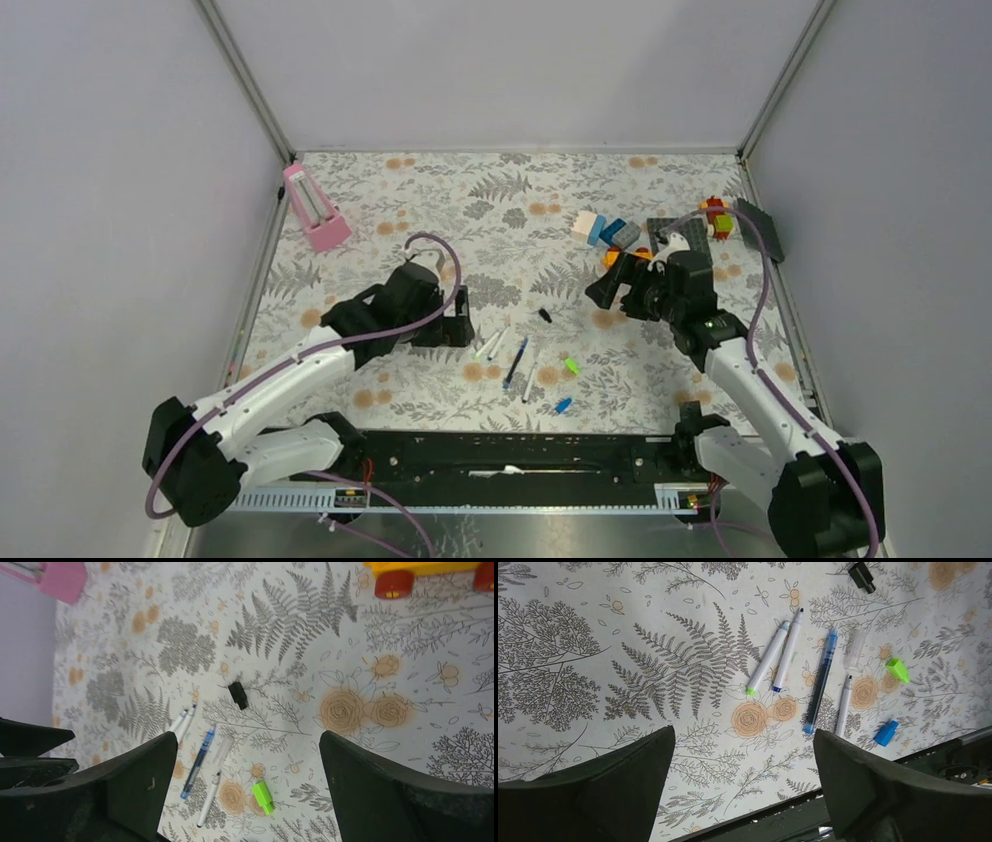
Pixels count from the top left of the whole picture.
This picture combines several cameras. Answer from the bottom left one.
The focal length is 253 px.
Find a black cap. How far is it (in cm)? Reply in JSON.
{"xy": [238, 695], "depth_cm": 29.7}
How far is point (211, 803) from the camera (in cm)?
33.5
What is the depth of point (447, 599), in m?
0.19
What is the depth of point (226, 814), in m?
0.32
